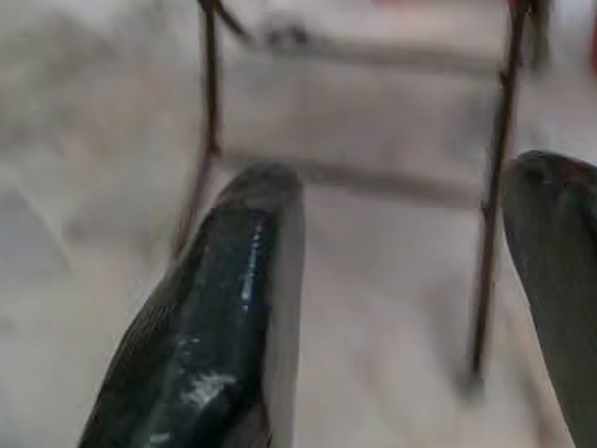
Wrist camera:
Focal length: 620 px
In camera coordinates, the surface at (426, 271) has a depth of 823mm.
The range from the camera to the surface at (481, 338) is 767mm.
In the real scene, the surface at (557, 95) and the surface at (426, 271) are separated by 350mm, point to point.
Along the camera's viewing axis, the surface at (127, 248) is 904mm out.
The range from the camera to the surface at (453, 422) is 770mm.
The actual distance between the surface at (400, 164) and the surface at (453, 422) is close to 350mm.
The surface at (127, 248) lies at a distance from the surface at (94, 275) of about 57mm.
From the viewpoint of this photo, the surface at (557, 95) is 904mm away.
